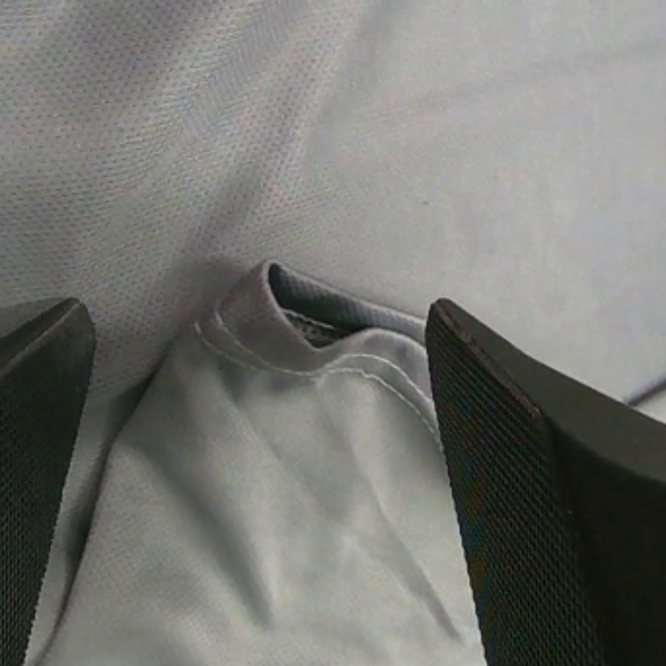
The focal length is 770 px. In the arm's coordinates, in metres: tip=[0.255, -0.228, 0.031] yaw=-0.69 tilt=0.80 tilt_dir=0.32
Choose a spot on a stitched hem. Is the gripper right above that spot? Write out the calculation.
Stitched hem: at (300, 333)
Going straight down, the gripper lands at: (220, 298)
Offset right in the image ≈ 0.017 m
Offset up in the image ≈ -0.009 m
Image right, in the arm's axes = (cos(yaw), sin(yaw)) = (cos(-0.69), sin(-0.69)) = (0.771, -0.637)
Image up, in the arm's axes = (-sin(yaw), cos(yaw)) = (0.637, 0.771)
Move = offset right · image right + offset up · image up = 0.017 · (0.771, -0.637) + (-0.009) · (0.637, 0.771) = (0.007, -0.018) m
New position = tip + move = (0.255, -0.228) + (0.007, -0.018) = (0.262, -0.246) m
Length of the move = √(0.007² + (-0.018)²) = 0.019 m
Lined up (within 0.02 m)? 0.019 < 0.02, so yes
